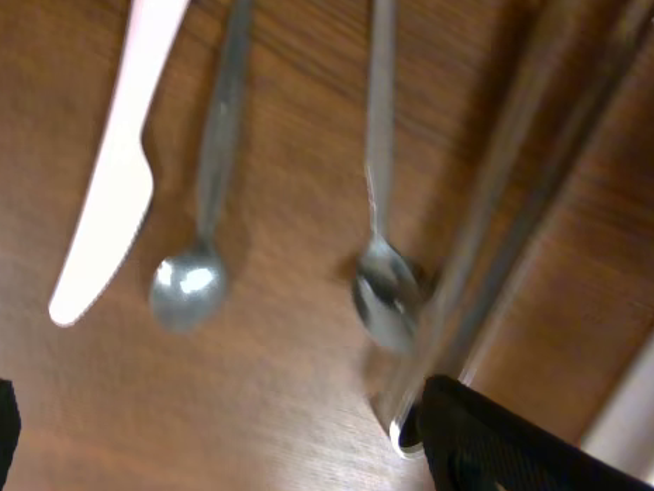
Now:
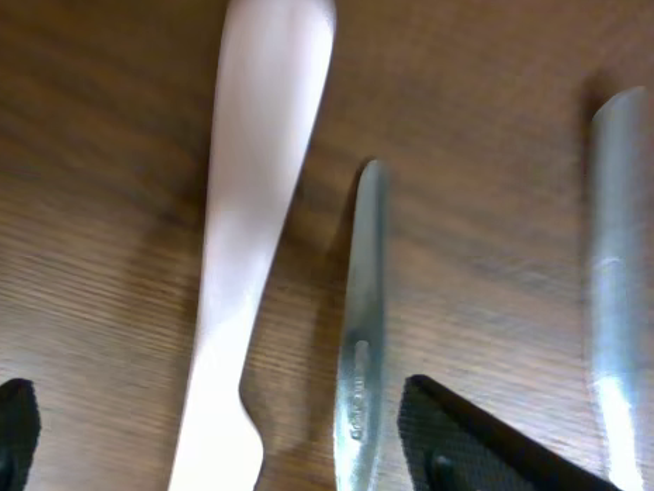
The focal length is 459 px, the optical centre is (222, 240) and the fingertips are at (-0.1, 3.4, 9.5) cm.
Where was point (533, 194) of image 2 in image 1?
[337, 27]
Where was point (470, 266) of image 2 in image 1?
[298, 68]
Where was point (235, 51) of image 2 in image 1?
out of view
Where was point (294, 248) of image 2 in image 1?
[189, 39]
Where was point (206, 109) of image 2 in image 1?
out of view
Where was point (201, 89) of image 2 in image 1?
out of view
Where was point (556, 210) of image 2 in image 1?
[350, 39]
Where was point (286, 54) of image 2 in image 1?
out of view
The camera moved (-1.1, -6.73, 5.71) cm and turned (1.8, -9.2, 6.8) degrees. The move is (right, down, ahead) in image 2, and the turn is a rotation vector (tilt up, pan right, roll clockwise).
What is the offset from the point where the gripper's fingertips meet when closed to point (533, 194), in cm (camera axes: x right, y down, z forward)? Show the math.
Same point in image 1: (337, 27)
Lens distortion: small
Without the rotation = (337, 27) rotated by (-1.8, 9.2, -6.8) degrees = (390, 17)
Shift in y = 17 - 194 = -177 px
Pixels from centre = 17 - 240 = -223 px
Depth = (focal length × move down - pixels from centre × move ahead) / shift = (459 × (-6.73) - (-223) × 5.71) / (-177) = (-3089.07 - (-1273.33)) / (-177) = -1815.74 / (-177) = 10.3 cm
Right of the camera = (x - centre x) × depth / focal length = (533 - 222) × 10.3 / 459 = 7.0 cm
Down from the camera = (y - centre y) × depth / focal length = (194 - 240) × 10.3 / 459 = -1.0 cm
Offset = (right, down, depth) - fingertips = (7.0, -1.0, 10.3) - (-0.1, 3.4, 9.5) = (7.1, -4.4, 0.8) cm
Would closing now pinch that exact spot? no
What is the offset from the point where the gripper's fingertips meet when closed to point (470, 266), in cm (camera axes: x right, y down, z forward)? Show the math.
Same point in image 1: (298, 68)
Lens distortion: small
Without the rotation = (298, 68) rotated by (-1.8, 9.2, -6.8) degrees = (354, 66)
Shift in y = 66 - 266 = -200 px
Pixels from centre = 66 - 240 = -174 px
Depth = (focal length × move down - pixels from centre × move ahead) / shift = (459 × (-6.73) - (-174) × 5.71) / (-200) = (-3089.07 - (-993.54)) / (-200) = -2095.53 / (-200) = 10.5 cm
Right of the camera = (x - centre x) × depth / focal length = (470 - 222) × 10.5 / 459 = 5.7 cm
Down from the camera = (y - centre y) × depth / focal length = (266 - 240) × 10.5 / 459 = 0.6 cm
Offset = (right, down, depth) - fingertips = (5.7, 0.6, 10.5) - (-0.1, 3.4, 9.5) = (5.8, -2.8, 1.0) cm
Would closing now pinch that exact spot? no
